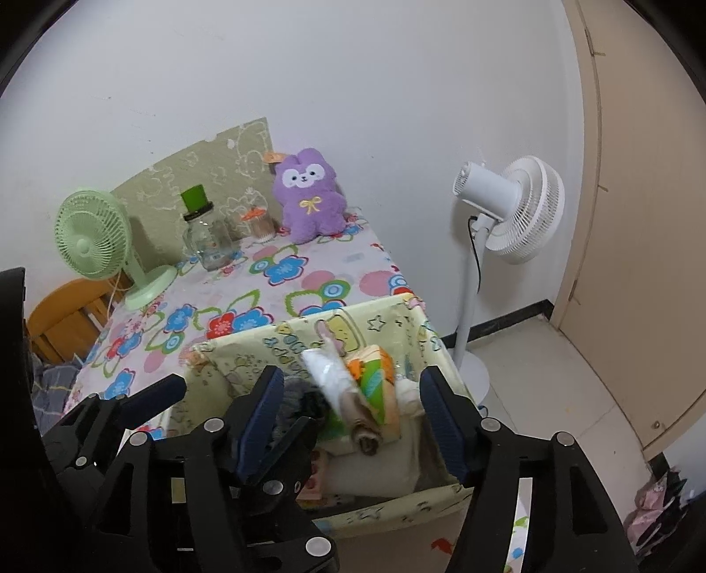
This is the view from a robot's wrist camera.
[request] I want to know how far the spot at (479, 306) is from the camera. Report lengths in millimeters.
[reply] 1010 mm
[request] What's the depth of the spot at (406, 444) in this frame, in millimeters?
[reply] 157 mm
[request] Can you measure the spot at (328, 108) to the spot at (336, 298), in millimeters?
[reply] 464 mm
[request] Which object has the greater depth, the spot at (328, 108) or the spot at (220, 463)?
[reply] the spot at (328, 108)
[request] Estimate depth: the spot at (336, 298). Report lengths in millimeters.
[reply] 384 mm
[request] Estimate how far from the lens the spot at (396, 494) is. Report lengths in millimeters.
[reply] 139 mm
